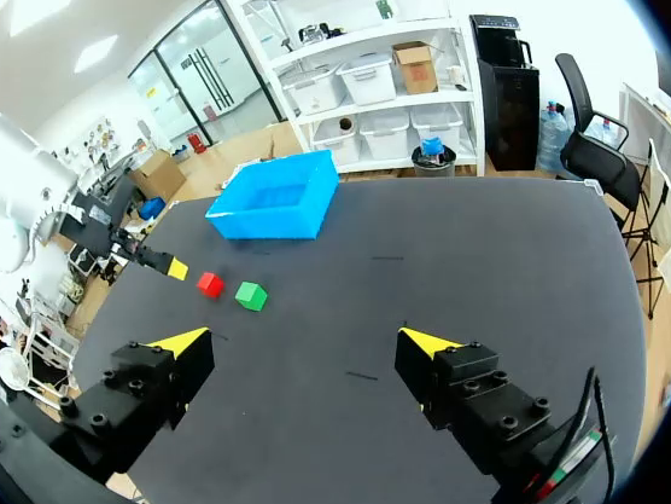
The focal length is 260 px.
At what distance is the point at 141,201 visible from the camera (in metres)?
3.012

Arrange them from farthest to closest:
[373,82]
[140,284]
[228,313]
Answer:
[373,82]
[140,284]
[228,313]

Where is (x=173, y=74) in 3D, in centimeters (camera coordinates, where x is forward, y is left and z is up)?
(278.8, 260.7, 292.8)

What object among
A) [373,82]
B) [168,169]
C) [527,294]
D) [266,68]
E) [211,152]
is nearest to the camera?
[527,294]

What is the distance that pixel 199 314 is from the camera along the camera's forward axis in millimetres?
385

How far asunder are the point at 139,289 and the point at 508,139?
1.891 meters

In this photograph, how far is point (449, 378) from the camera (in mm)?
73

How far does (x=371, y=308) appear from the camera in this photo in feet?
1.000

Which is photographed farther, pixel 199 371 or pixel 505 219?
pixel 505 219

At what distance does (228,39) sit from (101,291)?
12.636 ft

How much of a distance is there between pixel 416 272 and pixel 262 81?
3.706 meters

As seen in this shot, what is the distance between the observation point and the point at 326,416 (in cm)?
23.2

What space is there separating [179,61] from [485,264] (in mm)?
4608

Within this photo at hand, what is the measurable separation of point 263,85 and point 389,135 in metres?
2.627

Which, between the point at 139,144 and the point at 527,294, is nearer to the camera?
the point at 527,294

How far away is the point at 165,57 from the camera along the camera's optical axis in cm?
251.6

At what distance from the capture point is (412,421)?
204 millimetres

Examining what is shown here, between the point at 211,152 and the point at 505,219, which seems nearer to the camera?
the point at 505,219

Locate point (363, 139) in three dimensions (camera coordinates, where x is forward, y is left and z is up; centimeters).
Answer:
(159.4, -20.0, 75.0)

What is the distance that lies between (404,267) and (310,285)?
132 millimetres

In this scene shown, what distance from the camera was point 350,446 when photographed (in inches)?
7.99

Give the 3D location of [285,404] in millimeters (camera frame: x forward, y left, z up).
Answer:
(253, 54, -176)

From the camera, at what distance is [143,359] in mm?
63
